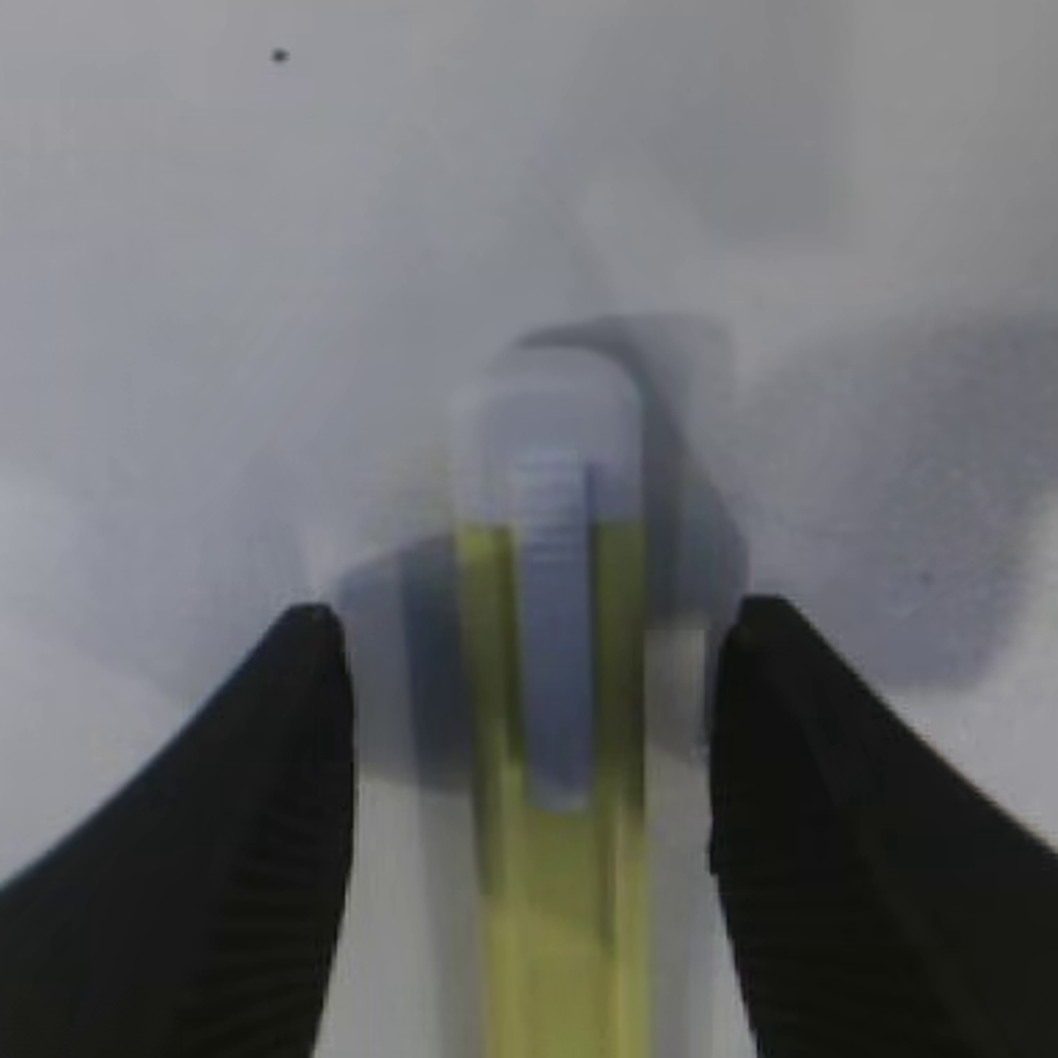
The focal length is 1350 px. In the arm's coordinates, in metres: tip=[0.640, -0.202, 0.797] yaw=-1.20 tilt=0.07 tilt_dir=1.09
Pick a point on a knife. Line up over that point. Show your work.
Knife: at (556, 689)
Going straight down, the gripper lands at: (526, 642)
Gap right in the picture ~ 0.003 m
Gap up in the picture ~ 0.001 m
Picture right, in the arm's axes = (cos(yaw), sin(yaw)) = (cos(-1.20), sin(-1.20)) = (0.362, -0.932)
Picture up, in the arm's axes = (-sin(yaw), cos(yaw)) = (0.932, 0.362)
Move = gap right * picture right + gap up * picture up = 0.003 * (0.362, -0.932) + 0.001 * (0.932, 0.362) = (0.002, -0.002) m
New position = tip + move = (0.640, -0.202) + (0.002, -0.002) = (0.642, -0.204) m
Length of the move = sqrt(0.002**2 + (-0.002)**2) = 0.003 m
Lined up before moving (within 0.02 m)? 0.003 < 0.02, so yes
